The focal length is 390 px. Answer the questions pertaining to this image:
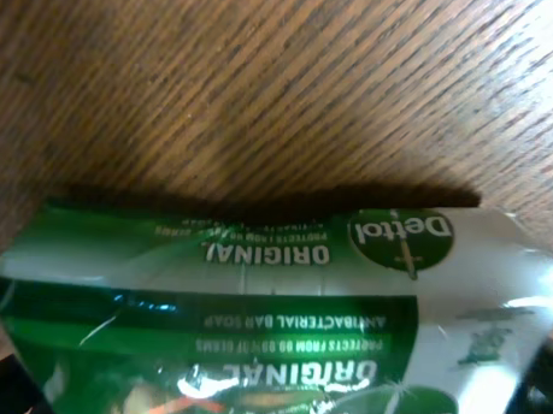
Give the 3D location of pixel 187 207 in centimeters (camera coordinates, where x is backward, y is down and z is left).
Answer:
(-7.8, 0.0, 1.8)

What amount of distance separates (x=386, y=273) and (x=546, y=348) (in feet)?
0.130

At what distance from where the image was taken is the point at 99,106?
6.7 cm

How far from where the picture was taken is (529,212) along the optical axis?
0.081 meters

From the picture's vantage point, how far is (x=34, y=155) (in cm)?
7.2

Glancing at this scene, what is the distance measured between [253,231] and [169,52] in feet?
0.107

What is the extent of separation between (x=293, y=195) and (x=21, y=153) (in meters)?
0.051

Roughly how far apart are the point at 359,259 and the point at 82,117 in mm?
53

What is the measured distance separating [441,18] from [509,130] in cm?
2.5

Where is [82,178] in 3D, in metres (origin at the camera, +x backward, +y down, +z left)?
(-0.075, -0.005, 0.037)

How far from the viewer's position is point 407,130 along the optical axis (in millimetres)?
70

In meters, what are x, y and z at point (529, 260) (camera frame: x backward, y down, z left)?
(-0.062, 0.009, -0.040)

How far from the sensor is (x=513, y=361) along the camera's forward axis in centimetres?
6.2

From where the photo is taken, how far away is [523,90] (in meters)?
0.066

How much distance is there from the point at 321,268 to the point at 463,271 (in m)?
0.022

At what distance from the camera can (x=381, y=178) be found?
7.6 cm

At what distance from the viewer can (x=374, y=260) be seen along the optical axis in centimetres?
6.2

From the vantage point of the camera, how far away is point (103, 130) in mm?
69
